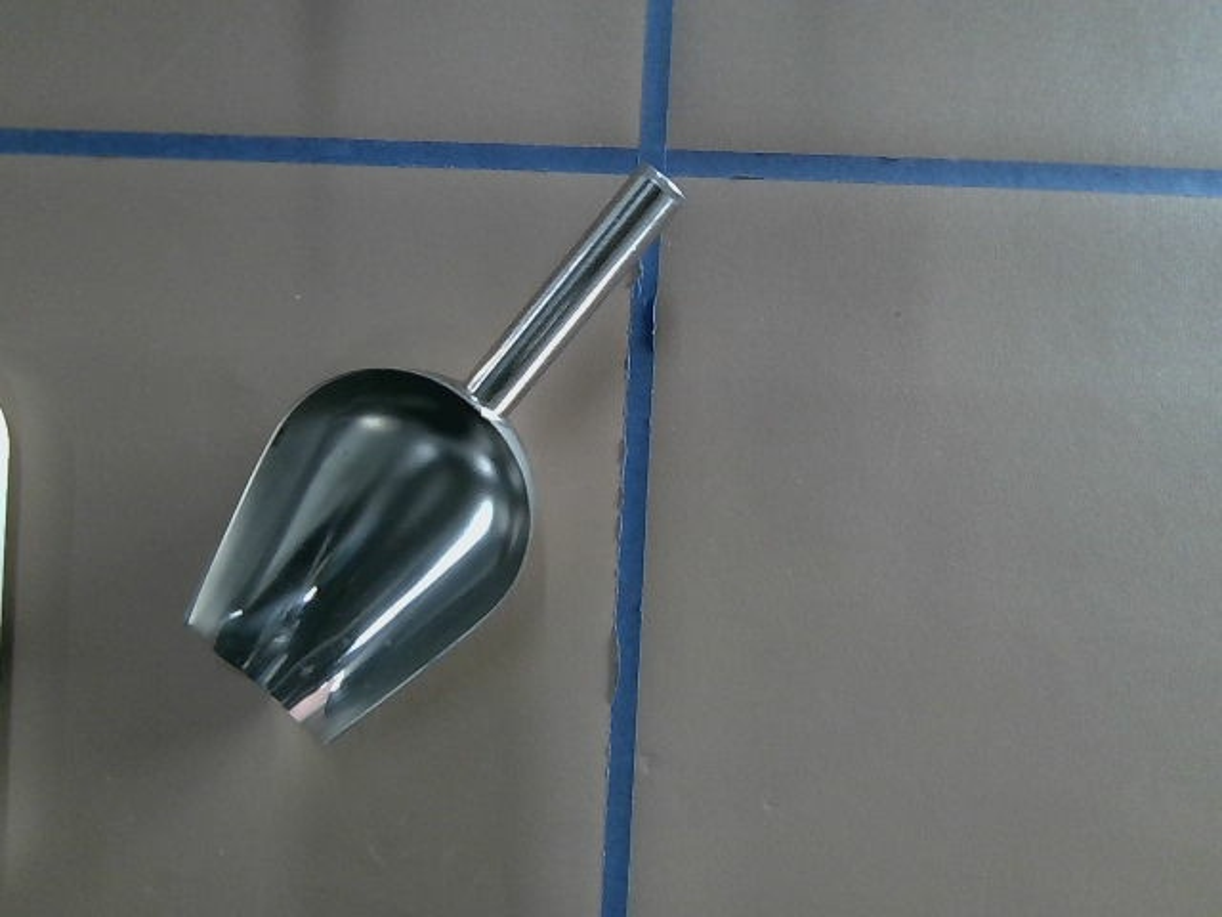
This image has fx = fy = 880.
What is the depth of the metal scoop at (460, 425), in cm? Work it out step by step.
Physical span: about 23.1 cm
Opposite edges: (253, 678), (664, 178)
Apparent span = sqrt((664 - 253)^2 + (678 - 178)^2) = 647 px
Distance from the camera = focal length * physical span / apparent span = 880 * 23.1 / 647 = 31.4 cm
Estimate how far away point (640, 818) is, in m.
0.34
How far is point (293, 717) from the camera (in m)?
0.34
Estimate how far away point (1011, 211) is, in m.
0.33
